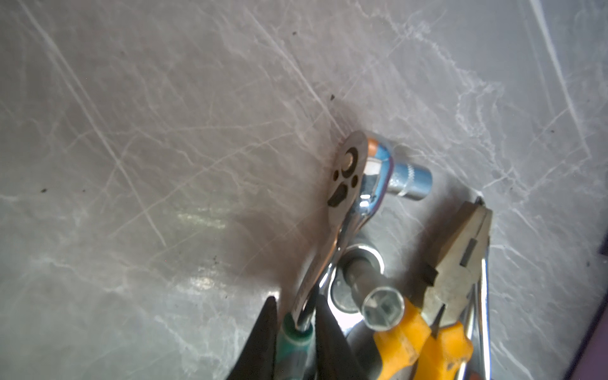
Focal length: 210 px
Seen from the camera, the green-handled ratchet near column 345, row 197 lies at a depth of 92 mm.
The distance from the green-handled ratchet near column 345, row 197 to the pliers near column 456, row 263 is 65 mm.
In this image, the depth of the pliers near column 456, row 263 is roughly 103 mm.
